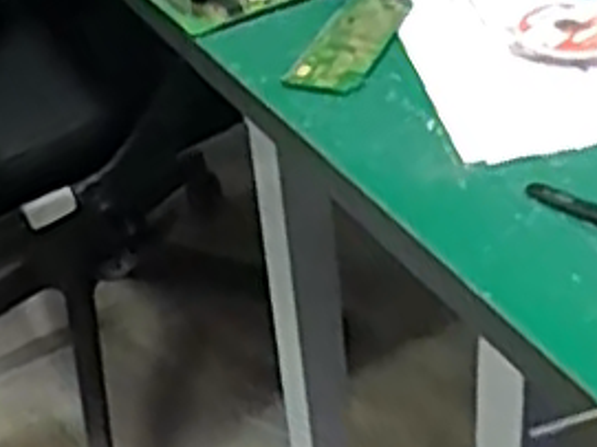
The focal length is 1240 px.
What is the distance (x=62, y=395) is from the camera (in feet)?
4.88

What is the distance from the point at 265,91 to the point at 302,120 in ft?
0.12

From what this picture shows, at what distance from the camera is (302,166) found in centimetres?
80.0

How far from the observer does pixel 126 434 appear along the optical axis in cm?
147.6

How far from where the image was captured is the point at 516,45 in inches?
22.46

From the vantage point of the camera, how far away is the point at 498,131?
515 millimetres

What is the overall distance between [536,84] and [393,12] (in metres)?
0.09

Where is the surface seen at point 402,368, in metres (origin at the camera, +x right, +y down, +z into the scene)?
(0.123, 0.173, 1.485)

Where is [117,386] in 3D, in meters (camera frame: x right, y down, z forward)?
(-0.220, 0.198, 1.496)

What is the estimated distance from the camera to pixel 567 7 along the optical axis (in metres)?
0.58

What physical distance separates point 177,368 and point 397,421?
270 mm

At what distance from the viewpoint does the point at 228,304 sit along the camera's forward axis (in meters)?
1.50

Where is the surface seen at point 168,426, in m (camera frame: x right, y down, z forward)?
(-0.154, 0.240, 1.458)

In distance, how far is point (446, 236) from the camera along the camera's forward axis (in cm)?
47.3

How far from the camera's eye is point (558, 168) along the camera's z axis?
0.49 metres

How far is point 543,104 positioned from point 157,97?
1.983 ft
